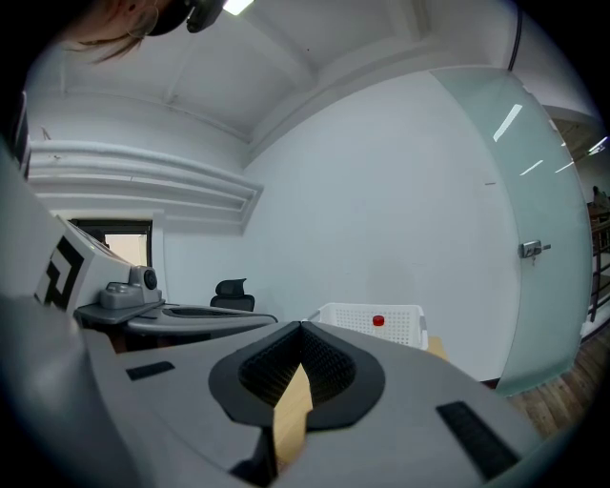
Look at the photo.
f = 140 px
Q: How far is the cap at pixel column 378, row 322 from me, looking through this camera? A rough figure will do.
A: approximately 34 cm
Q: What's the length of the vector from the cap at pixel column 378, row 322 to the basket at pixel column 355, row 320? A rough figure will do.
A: approximately 19 cm
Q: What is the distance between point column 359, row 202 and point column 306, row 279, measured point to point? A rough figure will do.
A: approximately 72 cm
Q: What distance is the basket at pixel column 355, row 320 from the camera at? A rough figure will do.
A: approximately 51 cm
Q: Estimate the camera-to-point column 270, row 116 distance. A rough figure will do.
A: approximately 153 cm
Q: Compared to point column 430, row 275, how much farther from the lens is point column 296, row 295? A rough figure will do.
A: approximately 57 cm
